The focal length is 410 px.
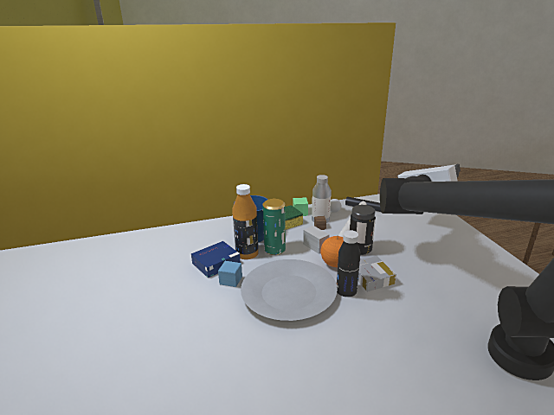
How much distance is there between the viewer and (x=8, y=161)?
1234mm

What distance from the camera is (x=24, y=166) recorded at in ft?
4.11

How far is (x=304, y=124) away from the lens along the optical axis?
1433 millimetres

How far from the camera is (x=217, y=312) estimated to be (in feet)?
2.75

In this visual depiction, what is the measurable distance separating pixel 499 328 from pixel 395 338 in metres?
0.19

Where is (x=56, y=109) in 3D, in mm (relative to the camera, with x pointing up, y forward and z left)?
(279, 1207, 623)

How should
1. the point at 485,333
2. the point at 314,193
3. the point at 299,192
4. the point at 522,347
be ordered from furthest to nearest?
the point at 299,192 > the point at 314,193 > the point at 485,333 > the point at 522,347

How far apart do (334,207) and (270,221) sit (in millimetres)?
284

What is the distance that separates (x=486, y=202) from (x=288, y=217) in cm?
56.3

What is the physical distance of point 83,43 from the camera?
1.15 m

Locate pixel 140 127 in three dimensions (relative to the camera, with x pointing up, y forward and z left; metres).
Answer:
(0.246, 1.290, 0.417)

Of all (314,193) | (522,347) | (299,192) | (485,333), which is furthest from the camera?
(299,192)

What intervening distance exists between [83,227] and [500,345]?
4.082ft

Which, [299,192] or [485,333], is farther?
[299,192]

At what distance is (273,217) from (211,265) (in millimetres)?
177

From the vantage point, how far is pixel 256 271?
93.2 cm

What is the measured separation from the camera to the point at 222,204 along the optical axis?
148.3cm

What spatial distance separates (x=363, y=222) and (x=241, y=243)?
0.29 meters

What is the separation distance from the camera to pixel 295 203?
117.4cm

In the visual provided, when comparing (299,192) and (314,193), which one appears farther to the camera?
(299,192)

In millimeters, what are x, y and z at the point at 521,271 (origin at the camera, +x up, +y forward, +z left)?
(-151, 929, -574)

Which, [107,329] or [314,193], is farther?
[314,193]

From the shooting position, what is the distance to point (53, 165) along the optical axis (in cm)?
127.2
